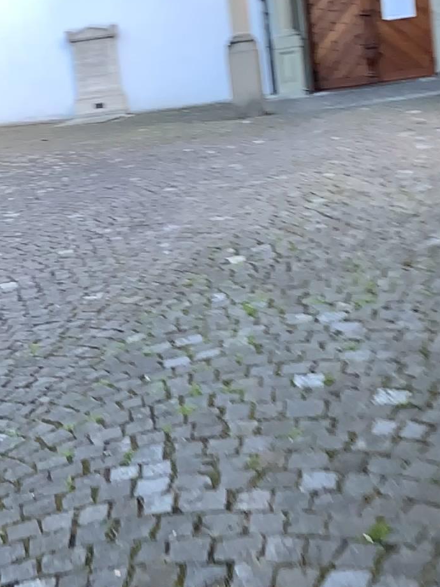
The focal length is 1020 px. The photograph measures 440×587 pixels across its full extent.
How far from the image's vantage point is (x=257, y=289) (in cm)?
453

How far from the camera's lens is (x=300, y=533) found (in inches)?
95.5

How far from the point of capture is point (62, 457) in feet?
10.0

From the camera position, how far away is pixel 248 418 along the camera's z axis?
312cm

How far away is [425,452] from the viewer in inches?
109

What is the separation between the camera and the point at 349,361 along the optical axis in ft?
11.4

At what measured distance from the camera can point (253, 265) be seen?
4.97 meters

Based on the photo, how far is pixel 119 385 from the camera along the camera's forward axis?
3.59m
